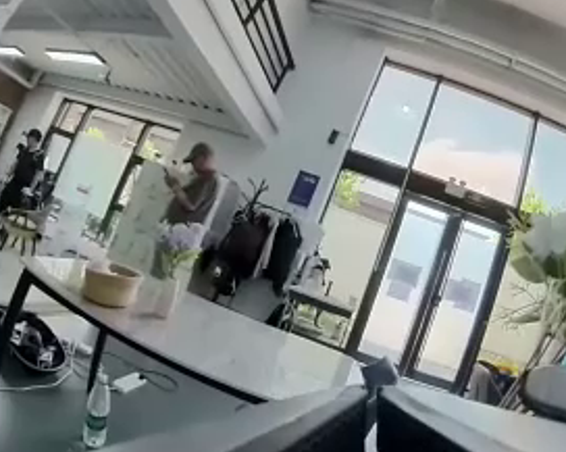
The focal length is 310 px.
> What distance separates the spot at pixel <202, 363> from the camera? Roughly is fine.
77 cm.
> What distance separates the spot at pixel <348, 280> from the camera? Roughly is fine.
412 cm.
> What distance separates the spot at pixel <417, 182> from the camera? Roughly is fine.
408 cm.
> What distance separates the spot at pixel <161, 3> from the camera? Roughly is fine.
210 cm.
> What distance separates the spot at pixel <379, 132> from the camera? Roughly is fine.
435 cm.
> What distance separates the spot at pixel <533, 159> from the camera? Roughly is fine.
375 cm.
